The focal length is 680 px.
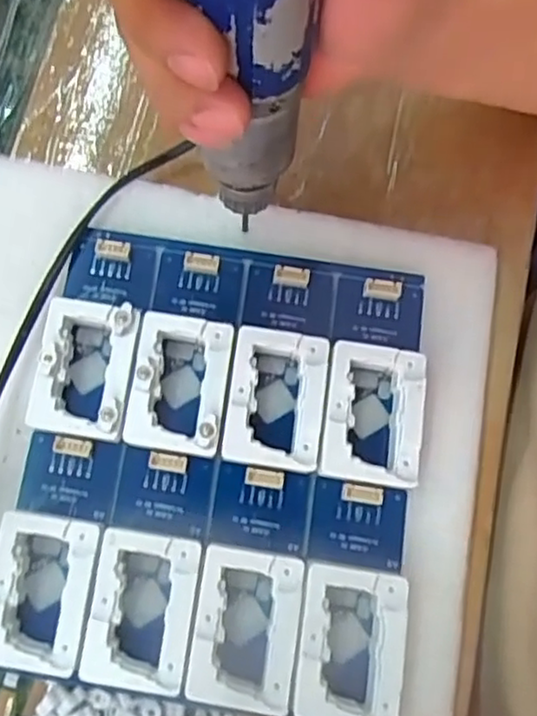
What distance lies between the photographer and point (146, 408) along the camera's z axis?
282mm

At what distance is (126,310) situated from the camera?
0.286m

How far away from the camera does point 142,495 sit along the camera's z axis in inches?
11.40

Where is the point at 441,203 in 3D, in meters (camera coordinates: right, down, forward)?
(0.084, -0.077, 0.343)

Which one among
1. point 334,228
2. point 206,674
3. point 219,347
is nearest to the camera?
point 206,674

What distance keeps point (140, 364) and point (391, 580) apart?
13.2 cm

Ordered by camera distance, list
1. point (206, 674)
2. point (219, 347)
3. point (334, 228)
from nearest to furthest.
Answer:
point (206, 674)
point (219, 347)
point (334, 228)

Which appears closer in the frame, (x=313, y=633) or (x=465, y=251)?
(x=313, y=633)

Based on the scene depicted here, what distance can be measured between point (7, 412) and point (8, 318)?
1.72 inches

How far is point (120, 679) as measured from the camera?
260mm

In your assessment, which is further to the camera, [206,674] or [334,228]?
[334,228]

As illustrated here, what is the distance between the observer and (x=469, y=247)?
1.069 feet

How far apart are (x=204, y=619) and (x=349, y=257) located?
17.0cm

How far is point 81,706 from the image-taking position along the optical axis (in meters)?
0.276

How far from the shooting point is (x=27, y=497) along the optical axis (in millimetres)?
284

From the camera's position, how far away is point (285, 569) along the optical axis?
0.275 meters

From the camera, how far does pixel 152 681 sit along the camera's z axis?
0.262 m

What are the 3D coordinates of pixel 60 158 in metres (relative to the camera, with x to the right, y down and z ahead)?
(-0.106, -0.101, 0.331)

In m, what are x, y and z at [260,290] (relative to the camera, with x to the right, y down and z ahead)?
(-0.005, -0.032, 0.311)

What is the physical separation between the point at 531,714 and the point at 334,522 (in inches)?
4.26

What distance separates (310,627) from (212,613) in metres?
0.038

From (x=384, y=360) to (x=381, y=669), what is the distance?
12.0 centimetres
